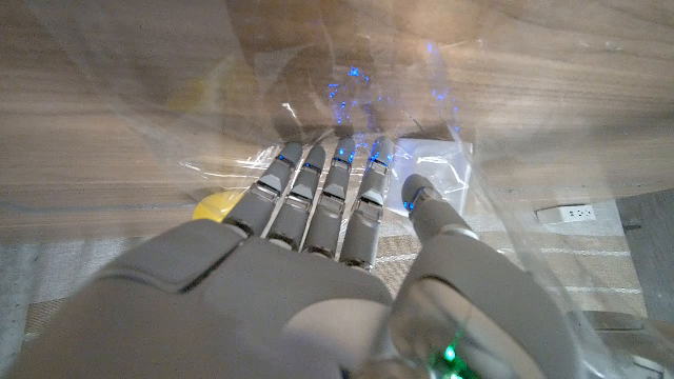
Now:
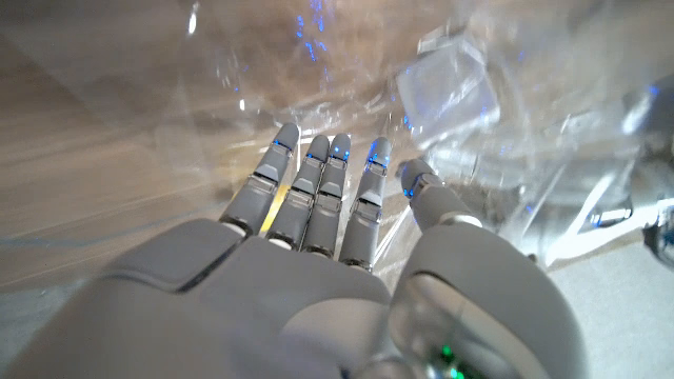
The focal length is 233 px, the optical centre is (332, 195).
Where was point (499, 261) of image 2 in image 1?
on the gripper
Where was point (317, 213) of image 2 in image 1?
moved
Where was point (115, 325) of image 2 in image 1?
on the gripper
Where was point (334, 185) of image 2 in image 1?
moved
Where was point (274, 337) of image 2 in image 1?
on the gripper
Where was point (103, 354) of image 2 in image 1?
on the gripper
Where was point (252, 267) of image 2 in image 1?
on the gripper
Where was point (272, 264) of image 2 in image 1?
on the gripper
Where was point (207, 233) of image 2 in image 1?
on the gripper
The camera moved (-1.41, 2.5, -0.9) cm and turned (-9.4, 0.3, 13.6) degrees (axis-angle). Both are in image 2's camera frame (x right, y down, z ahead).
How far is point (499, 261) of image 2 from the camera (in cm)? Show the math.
In image 1: it moves with the camera, so can't triangulate
Depth ≈ 6.0 cm
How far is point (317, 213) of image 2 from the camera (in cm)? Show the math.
In image 1: it moved, so can't triangulate
Depth ≈ 11.4 cm
